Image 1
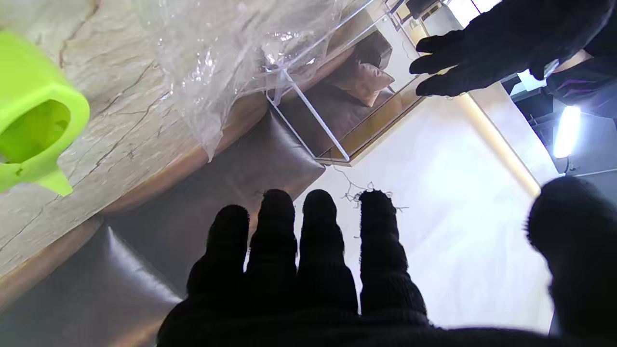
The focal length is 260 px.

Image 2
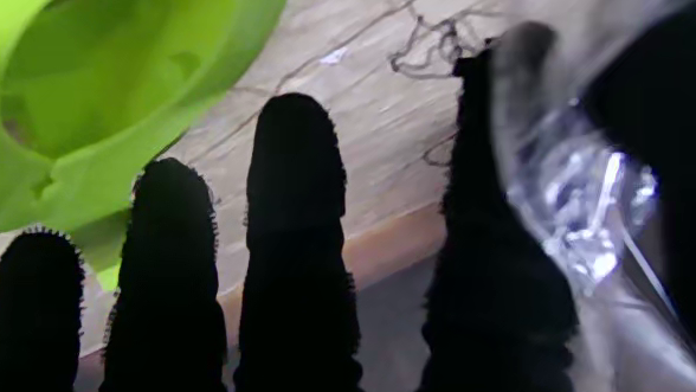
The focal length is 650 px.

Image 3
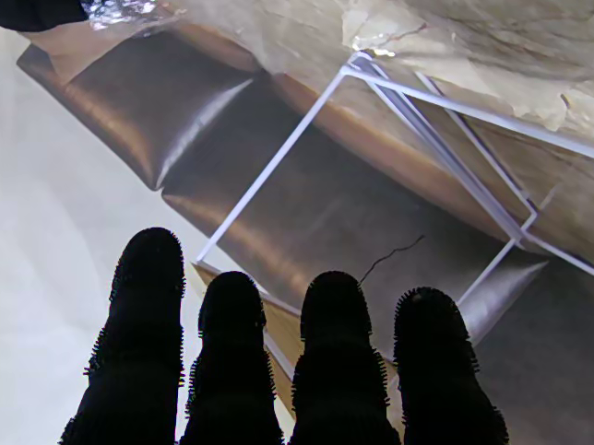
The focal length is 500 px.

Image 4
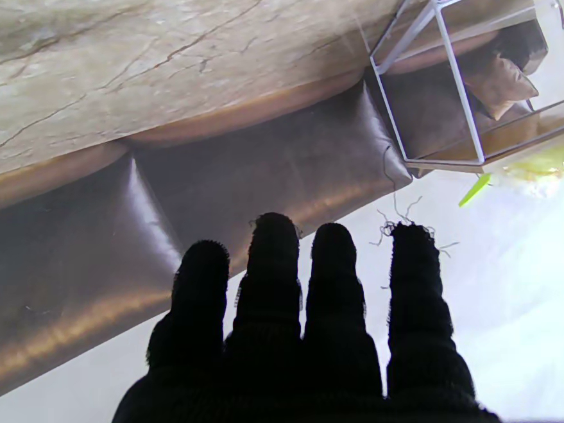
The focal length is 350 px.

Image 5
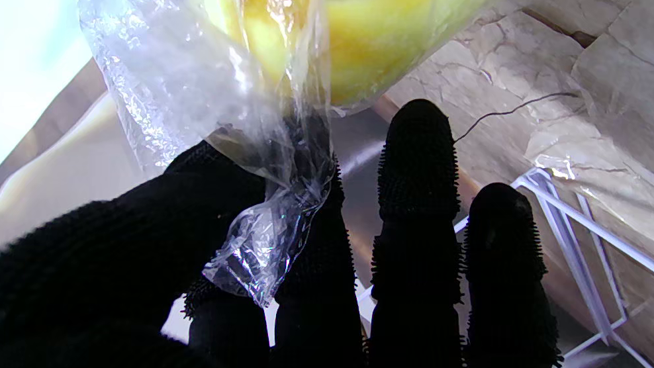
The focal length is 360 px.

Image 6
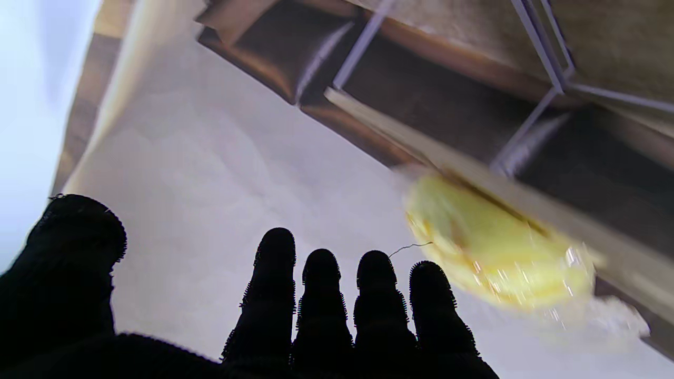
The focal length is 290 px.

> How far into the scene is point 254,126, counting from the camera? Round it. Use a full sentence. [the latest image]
The z-distance from the camera to point 254,126 is 60 cm.
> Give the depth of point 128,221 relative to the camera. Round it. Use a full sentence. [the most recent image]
The distance from the camera to point 128,221 comes out to 75 cm.
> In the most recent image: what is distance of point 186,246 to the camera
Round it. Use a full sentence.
Looking through the camera, point 186,246 is about 65 cm away.
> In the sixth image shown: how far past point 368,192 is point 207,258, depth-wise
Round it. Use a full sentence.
Behind point 368,192, at a greater camera distance, sits point 207,258, by 13 cm.
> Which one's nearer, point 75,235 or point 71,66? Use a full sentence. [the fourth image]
Between point 75,235 and point 71,66, the one that comes first in depth is point 71,66.
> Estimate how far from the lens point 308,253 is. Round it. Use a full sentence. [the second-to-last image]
The z-distance from the camera to point 308,253 is 12 cm.
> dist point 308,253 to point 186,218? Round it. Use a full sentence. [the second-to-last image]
Point 308,253 and point 186,218 are 5 cm apart.
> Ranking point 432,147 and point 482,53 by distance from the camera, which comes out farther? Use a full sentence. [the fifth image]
Of point 432,147 and point 482,53, the one sitting further away is point 482,53.
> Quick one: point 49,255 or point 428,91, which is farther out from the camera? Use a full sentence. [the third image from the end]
Of point 428,91 and point 49,255, the camera is farther from point 428,91.
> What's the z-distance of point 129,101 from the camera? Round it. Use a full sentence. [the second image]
Relative to the camera, point 129,101 sits at a depth of 11 cm.
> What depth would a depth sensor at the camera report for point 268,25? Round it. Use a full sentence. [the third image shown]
Along the camera's viewing axis, point 268,25 is 45 cm out.
